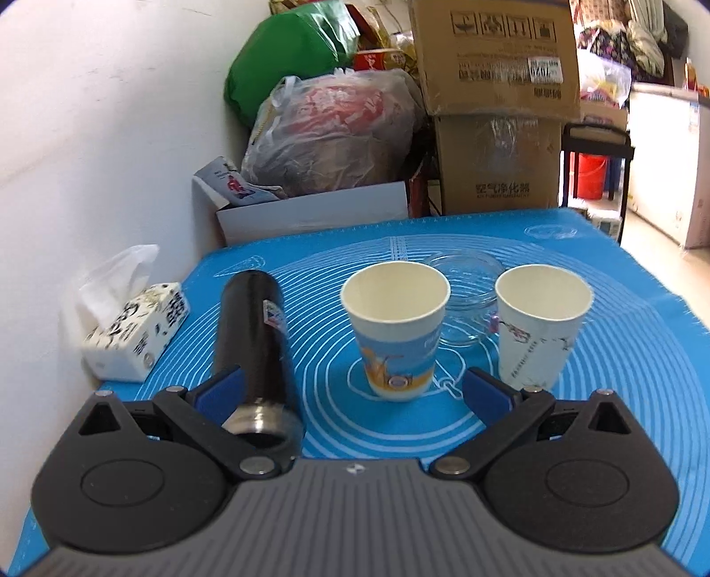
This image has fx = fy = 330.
please estimate depth for the blue mat at [621, 355]
No need to be exact. Spell it out.
Twenty-two centimetres.
how far away is the tissue box at [133, 332] from the camera in this shot
No need to be exact. Spell it out.
Twenty-nine centimetres.
am i right that the point at [393, 480] is further from camera than the black metal flask at [255, 347]
No.
Distance of the point at [239, 204] from the lens? No need to be exact. Spell it out.
Fifty-nine centimetres.
Depth reading at the point at [139, 60]? No need to be exact. Spell it out.
Thirty-six centimetres.
Judging by depth only, is the point at [349, 304] nearer to the viewer than the point at [277, 270]?
Yes.
